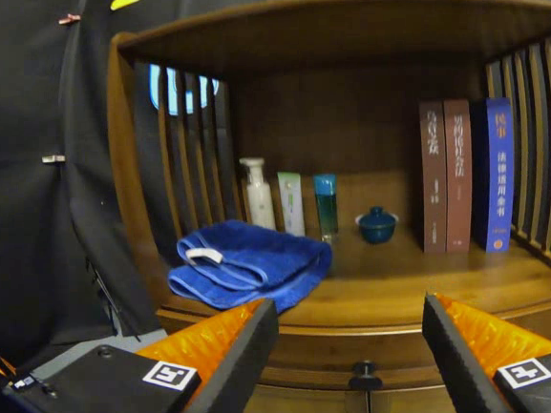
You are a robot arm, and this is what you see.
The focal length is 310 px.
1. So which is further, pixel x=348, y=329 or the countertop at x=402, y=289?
countertop at x=402, y=289
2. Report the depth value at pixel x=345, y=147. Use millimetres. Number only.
598
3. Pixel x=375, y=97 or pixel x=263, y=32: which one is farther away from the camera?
pixel x=375, y=97
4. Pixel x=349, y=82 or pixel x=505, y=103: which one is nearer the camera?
pixel x=505, y=103
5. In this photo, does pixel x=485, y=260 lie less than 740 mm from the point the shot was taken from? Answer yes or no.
Yes.
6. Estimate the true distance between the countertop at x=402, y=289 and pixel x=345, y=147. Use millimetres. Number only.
351
